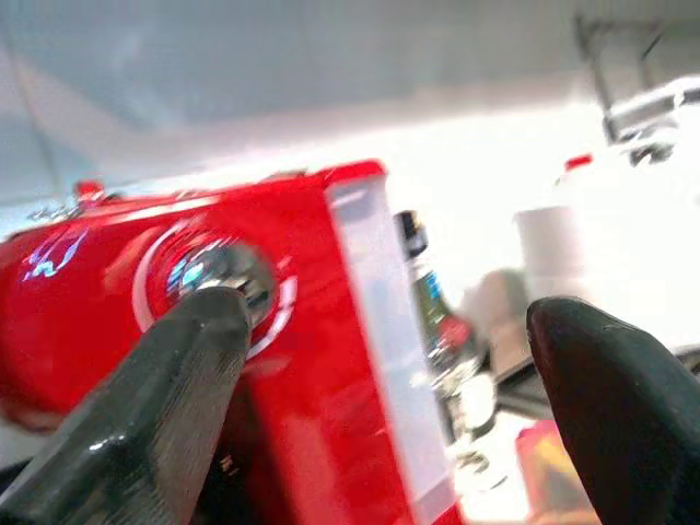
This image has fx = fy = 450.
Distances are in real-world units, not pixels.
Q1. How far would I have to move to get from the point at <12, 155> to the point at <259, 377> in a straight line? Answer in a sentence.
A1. It's about 12.3 inches.

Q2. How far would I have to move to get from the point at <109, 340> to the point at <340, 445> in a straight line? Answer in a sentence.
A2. It's about 5.0 inches.

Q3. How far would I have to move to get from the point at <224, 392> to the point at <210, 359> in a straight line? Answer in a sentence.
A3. It's about 0.4 inches.

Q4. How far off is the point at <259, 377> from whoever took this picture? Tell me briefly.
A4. Roughly 8.4 inches.

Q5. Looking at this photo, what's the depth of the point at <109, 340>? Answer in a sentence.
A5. It's roughly 6.9 inches from the lens.

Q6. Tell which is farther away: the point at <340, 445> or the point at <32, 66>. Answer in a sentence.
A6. It would be the point at <32, 66>.

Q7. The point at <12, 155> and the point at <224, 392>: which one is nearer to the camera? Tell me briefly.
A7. the point at <224, 392>

